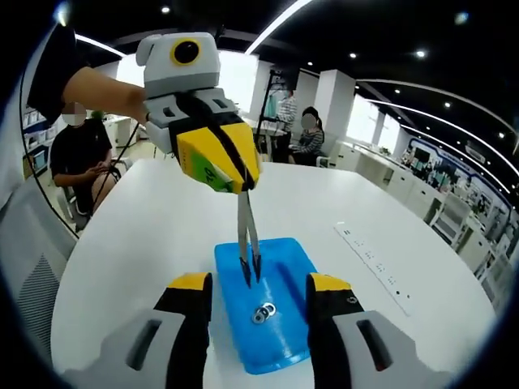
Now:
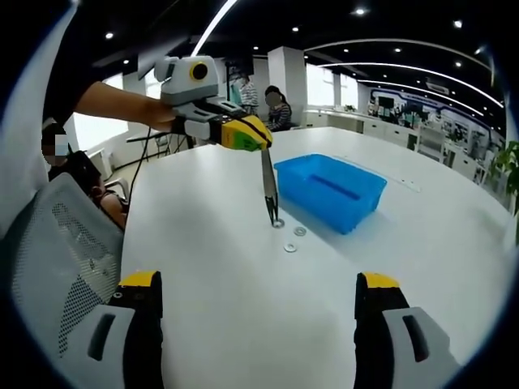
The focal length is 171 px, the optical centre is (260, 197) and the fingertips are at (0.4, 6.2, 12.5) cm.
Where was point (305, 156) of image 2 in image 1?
[278, 238]
